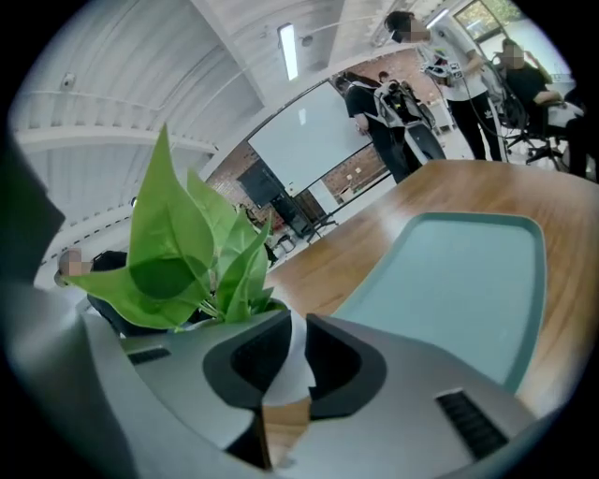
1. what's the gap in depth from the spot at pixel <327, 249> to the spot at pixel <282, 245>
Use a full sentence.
The spot at pixel <282, 245> is more remote from the camera than the spot at pixel <327, 249> by 2.40 m.
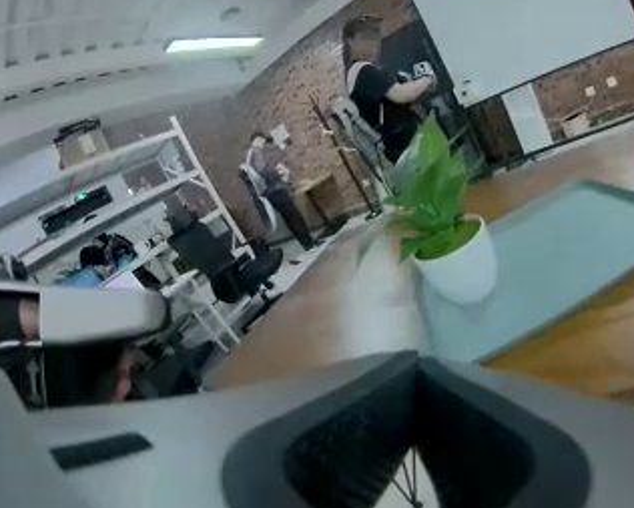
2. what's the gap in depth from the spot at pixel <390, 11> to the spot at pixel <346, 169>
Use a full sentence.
The spot at pixel <346, 169> is more remote from the camera than the spot at pixel <390, 11> by 1.33 m.
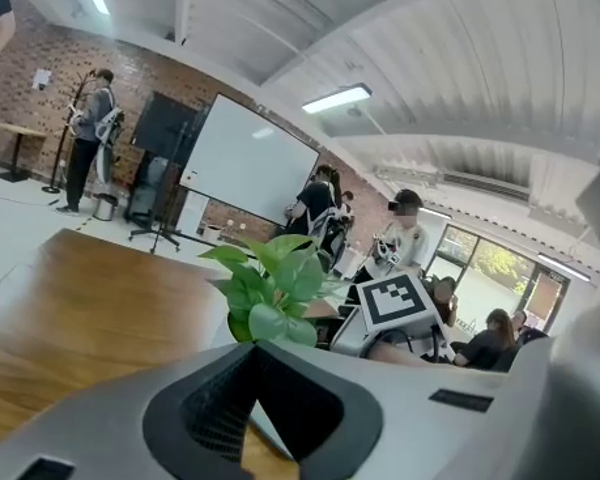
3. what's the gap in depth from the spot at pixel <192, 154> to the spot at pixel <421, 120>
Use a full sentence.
The spot at pixel <421, 120> is more remote from the camera than the spot at pixel <192, 154> by 1.06 m.
